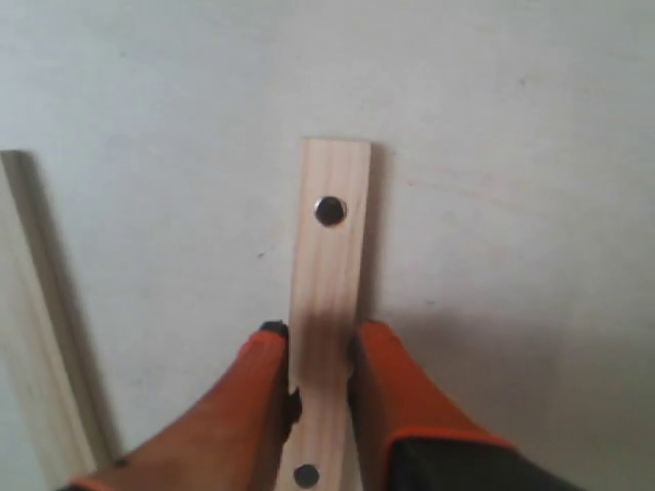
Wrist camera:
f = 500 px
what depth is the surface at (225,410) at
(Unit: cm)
7.8 cm.
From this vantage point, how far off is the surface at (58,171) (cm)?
12.8 cm.
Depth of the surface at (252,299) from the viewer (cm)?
13.3 cm.
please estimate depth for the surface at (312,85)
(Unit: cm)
12.1 cm.
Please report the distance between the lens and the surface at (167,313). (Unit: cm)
13.5 cm.
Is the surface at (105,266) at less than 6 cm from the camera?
Nope.
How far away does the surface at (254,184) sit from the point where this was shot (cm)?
12.7 cm.
